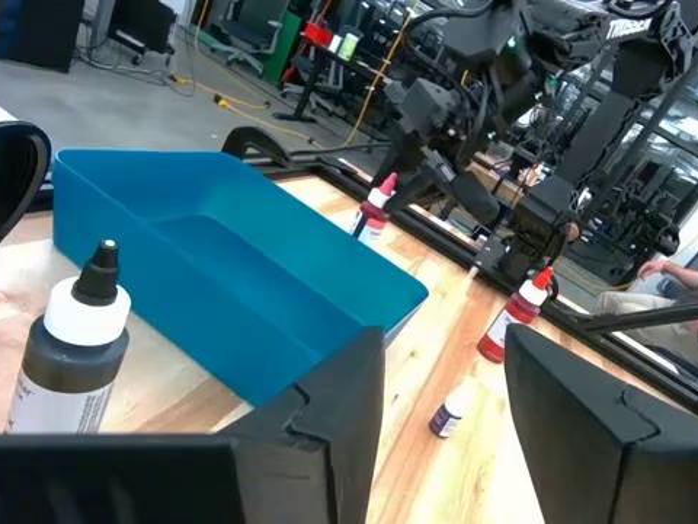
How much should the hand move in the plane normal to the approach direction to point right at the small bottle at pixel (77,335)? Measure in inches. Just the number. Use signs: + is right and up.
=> (-5.3, -1.1)
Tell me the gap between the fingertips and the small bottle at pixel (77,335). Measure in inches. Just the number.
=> 5.9
